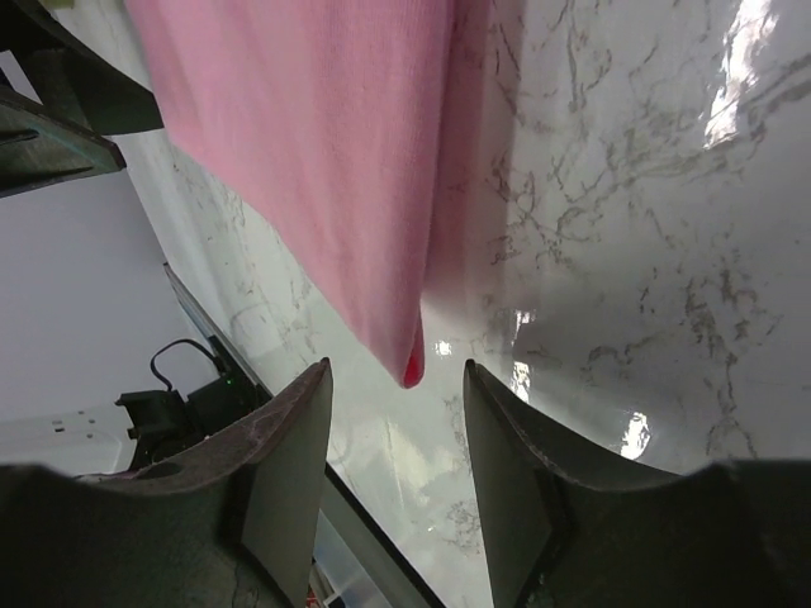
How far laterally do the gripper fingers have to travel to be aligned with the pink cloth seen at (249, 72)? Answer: left: 2 in
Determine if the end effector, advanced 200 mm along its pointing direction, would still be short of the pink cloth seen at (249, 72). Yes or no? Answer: no
